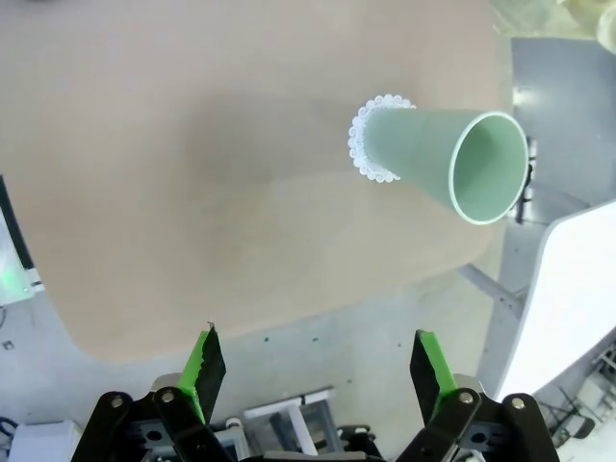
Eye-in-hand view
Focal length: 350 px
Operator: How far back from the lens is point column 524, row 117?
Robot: 1.492 meters
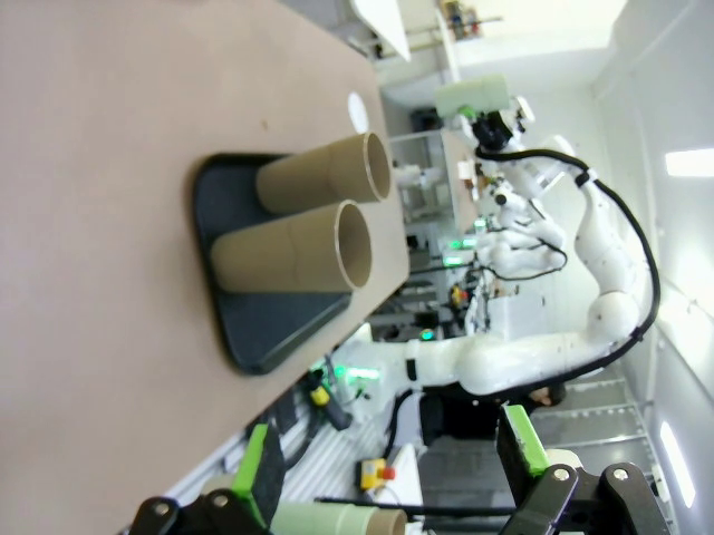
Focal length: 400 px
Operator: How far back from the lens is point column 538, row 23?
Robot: 3.275 meters
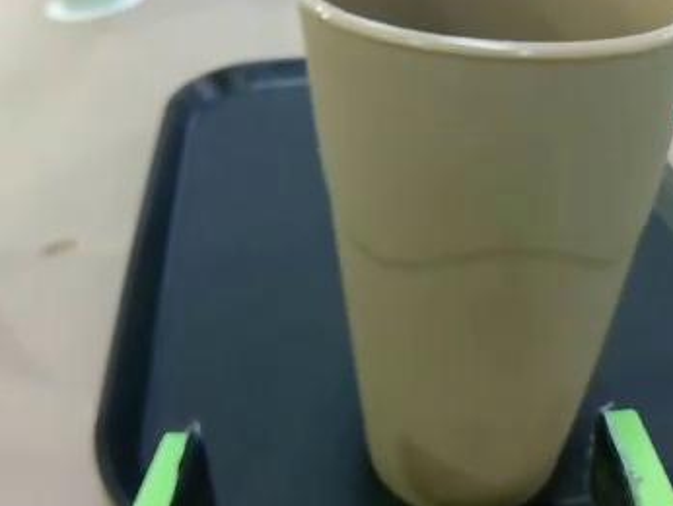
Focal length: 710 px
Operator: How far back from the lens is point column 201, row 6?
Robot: 0.584 meters
